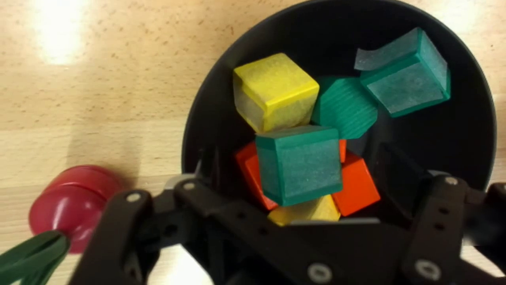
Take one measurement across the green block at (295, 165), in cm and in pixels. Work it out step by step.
True size ≈ 4.6 cm
Edge pixels: (259, 171), (340, 159)
Size in pixels = √((340 - 259)² + (171 - 159)²) = 82 px
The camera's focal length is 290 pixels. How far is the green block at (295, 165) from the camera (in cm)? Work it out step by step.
Distance from the camera = focal length × true size / size in pixels = 290 × 4.6 / 82 = 16.3 cm
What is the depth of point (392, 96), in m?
0.160
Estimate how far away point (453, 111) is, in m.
0.170
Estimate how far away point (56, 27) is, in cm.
19.4
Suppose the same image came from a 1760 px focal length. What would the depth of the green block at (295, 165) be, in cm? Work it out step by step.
Distance from the camera = focal length × true size / size in pixels = 1760 × 4.6 / 82 = 98.7 cm
